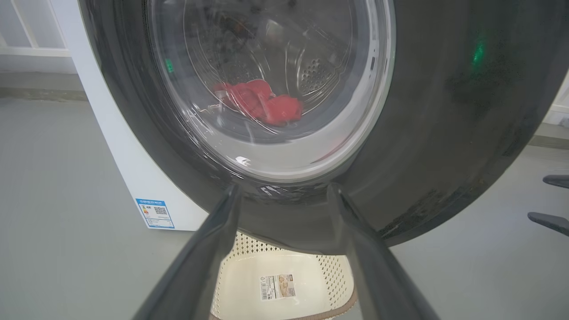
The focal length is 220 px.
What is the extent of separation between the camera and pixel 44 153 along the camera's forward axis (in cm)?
70.8

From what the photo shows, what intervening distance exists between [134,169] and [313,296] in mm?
458

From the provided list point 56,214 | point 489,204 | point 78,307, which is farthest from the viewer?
point 489,204

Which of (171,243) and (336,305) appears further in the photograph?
(171,243)

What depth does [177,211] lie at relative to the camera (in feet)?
1.66

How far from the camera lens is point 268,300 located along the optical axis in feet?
1.47

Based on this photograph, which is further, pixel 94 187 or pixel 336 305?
pixel 94 187

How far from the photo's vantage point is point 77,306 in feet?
1.32

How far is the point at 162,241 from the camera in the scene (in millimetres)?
539

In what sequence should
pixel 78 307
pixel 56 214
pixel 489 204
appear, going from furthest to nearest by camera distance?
pixel 489 204 > pixel 56 214 > pixel 78 307

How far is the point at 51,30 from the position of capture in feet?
2.69

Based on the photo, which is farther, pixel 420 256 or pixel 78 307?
pixel 420 256

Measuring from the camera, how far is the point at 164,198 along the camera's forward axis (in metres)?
0.48

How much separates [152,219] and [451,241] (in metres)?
0.82

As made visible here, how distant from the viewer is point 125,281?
1.493ft

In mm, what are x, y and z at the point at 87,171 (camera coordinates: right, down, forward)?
(-636, 51, 673)

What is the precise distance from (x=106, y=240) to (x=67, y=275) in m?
0.10

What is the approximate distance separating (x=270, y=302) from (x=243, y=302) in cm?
5.7

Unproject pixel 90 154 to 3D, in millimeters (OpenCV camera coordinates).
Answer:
(-680, -6, 730)

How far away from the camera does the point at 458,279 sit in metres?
0.52

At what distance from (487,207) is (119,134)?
3.565 feet

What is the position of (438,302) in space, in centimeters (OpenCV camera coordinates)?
(35.2, 33.4, 47.1)

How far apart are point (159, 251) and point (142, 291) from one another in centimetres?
9.3
